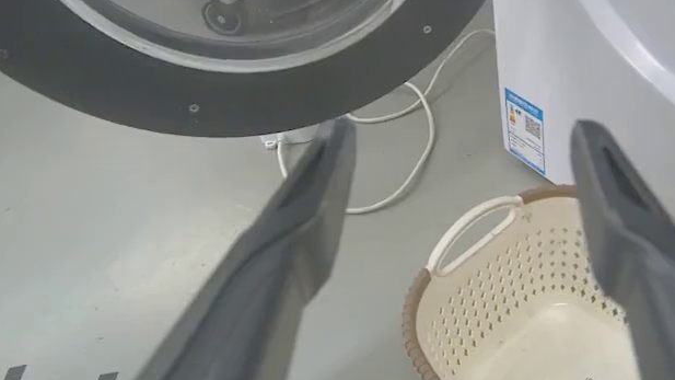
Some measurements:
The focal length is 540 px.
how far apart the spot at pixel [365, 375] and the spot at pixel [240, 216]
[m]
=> 0.323 m
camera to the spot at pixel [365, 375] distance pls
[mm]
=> 603 mm
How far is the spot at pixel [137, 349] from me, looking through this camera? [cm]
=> 70.7 cm
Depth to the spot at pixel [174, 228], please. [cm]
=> 84.5 cm
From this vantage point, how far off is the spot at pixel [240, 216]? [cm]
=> 82.8 cm
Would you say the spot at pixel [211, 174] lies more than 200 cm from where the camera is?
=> No
